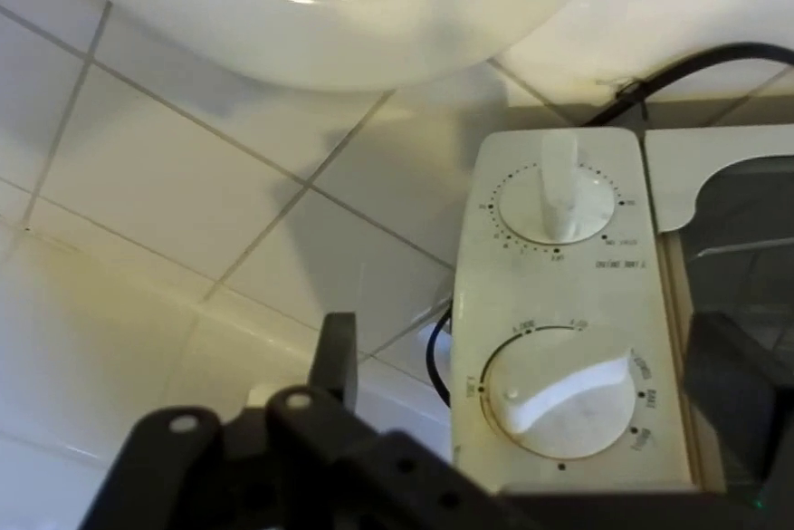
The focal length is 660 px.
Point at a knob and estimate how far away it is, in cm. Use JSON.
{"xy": [559, 380], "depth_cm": 18.0}
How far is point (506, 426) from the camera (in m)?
0.182
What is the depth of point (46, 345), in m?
0.374
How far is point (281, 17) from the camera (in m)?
0.244
